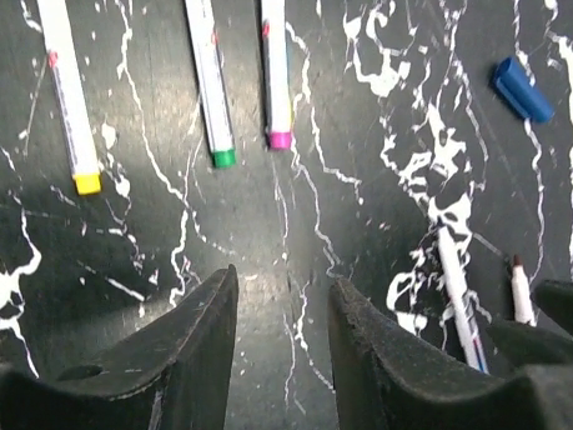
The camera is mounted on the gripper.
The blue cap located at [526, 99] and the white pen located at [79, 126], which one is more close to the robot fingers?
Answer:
The white pen.
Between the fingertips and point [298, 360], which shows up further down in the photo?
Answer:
Point [298, 360].
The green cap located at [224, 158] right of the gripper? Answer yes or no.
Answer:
No.
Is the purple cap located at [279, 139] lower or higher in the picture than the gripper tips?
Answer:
Higher.
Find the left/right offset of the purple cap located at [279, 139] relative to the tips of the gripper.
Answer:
Left 2 millimetres.
